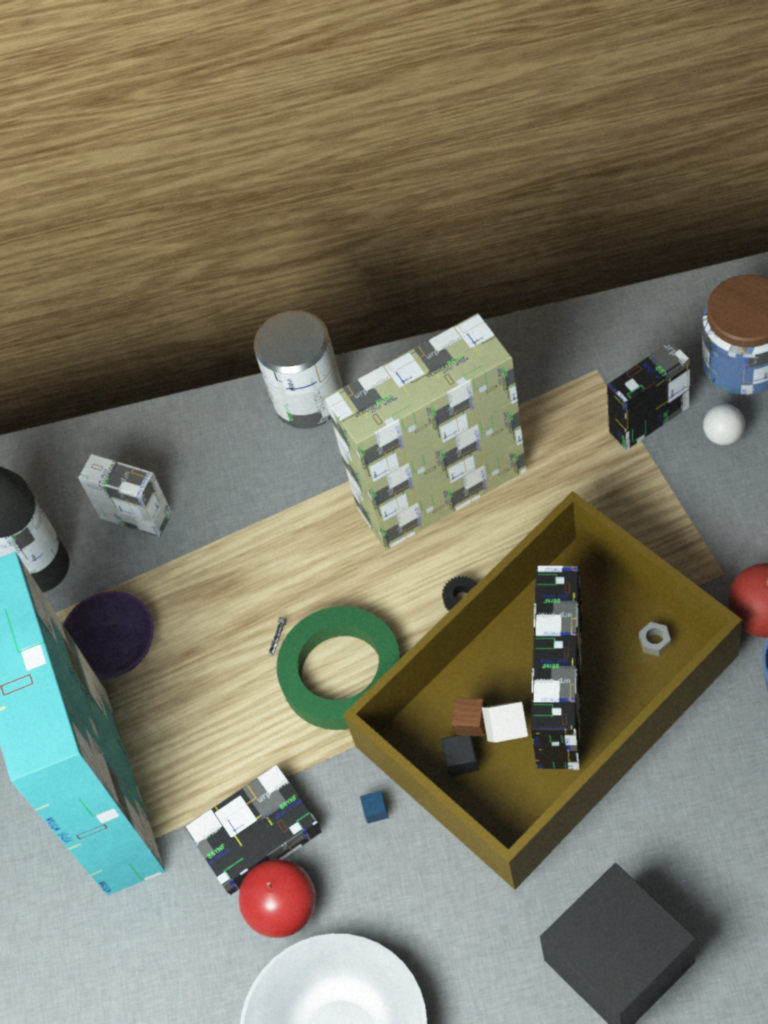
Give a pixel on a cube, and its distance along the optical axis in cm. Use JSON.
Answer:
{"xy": [459, 755], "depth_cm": 164.6}

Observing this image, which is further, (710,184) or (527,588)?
(710,184)

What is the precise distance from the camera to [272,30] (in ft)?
5.93

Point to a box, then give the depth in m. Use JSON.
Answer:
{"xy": [648, 395], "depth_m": 1.755}

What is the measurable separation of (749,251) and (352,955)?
1.09 meters

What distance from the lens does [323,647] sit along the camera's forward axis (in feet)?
5.74

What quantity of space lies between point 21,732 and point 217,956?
31.8cm

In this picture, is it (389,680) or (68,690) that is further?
(389,680)

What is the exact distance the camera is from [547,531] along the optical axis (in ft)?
5.59

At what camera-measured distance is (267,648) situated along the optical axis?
175.7cm

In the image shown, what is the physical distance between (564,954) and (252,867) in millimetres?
292

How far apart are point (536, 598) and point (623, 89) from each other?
64.0cm

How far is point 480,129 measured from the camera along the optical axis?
1990 mm

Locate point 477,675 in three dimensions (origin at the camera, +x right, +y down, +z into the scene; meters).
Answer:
(0.087, 0.151, 1.712)

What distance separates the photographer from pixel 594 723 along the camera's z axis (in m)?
1.67

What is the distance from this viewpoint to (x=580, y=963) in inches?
59.08

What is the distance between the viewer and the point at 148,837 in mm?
1637

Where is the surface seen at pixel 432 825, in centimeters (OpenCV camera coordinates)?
(4.3, 28.0, 165.1)

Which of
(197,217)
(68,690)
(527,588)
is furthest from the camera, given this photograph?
(197,217)
